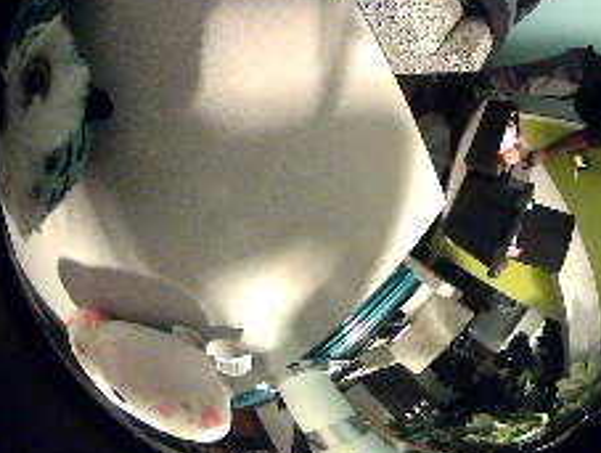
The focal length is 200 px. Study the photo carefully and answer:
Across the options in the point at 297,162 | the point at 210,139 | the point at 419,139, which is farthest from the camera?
the point at 419,139

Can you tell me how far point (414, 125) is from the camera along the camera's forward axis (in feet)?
0.399

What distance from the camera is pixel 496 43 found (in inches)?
9.23

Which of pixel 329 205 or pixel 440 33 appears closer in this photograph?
pixel 329 205

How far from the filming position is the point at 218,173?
100 millimetres

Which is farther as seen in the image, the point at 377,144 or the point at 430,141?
the point at 430,141

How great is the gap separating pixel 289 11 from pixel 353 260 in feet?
0.603

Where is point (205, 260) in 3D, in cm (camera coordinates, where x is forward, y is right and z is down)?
(12.6, -5.8, 2.4)

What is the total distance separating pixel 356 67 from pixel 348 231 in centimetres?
11.7

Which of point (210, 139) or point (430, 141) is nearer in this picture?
point (210, 139)

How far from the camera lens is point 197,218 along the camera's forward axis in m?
0.110

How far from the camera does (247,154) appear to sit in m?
0.099

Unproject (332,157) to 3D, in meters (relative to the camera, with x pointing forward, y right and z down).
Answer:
(0.115, 0.019, -0.041)

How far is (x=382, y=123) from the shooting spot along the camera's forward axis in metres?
0.112

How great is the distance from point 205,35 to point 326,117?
0.078m

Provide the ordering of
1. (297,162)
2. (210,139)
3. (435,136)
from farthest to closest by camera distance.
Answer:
(435,136) > (297,162) > (210,139)

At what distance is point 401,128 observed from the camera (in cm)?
11.9

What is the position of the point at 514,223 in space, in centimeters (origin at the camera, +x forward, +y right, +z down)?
(46.2, 72.3, 7.8)

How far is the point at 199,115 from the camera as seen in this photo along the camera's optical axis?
82 mm

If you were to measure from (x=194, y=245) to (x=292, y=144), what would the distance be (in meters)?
0.082

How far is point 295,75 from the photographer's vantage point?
0.268 ft

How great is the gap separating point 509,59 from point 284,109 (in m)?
1.864

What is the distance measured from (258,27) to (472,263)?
2.149 metres
